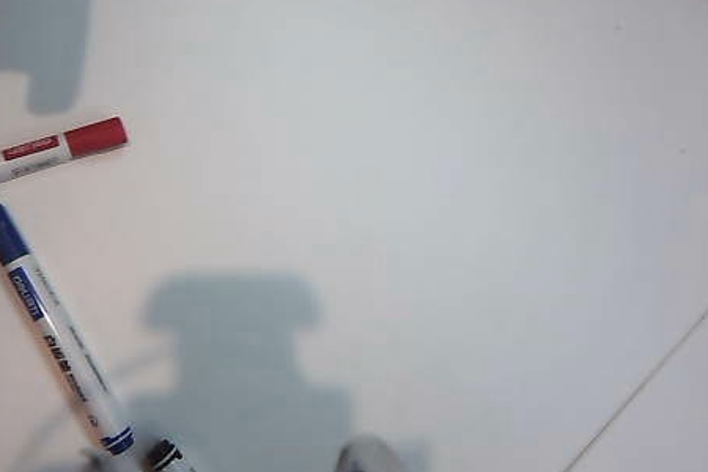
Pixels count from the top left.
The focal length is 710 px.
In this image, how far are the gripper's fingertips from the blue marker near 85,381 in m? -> about 0.295 m
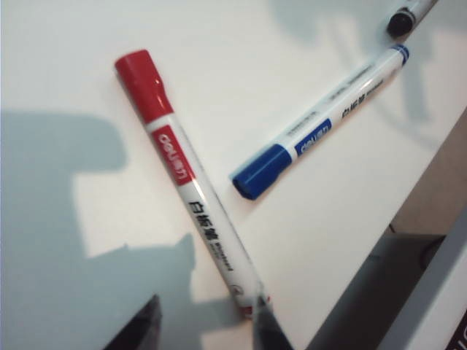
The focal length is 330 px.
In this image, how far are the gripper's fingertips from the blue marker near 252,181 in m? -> about 0.082 m
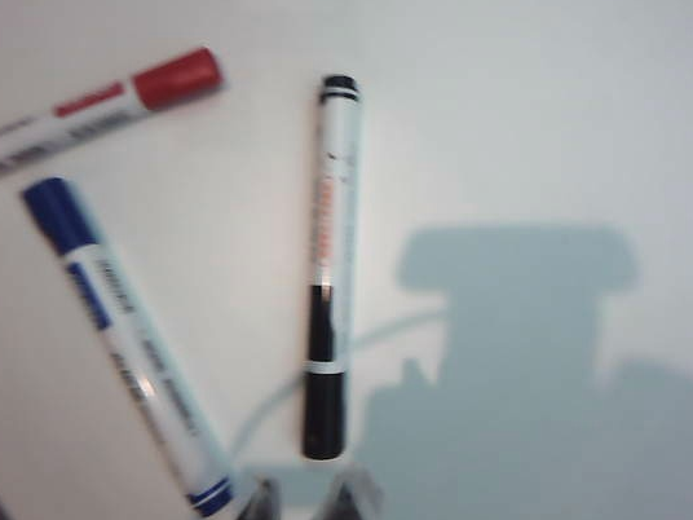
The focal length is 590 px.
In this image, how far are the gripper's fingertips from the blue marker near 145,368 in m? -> about 0.144 m
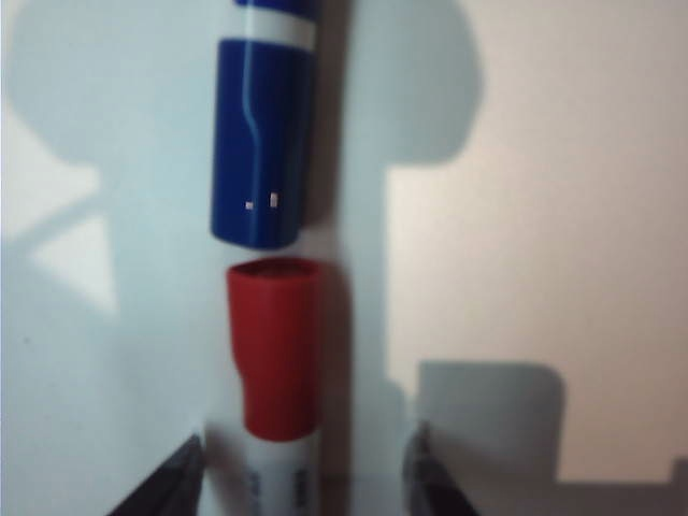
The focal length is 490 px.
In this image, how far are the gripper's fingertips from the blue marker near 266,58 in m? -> about 0.071 m
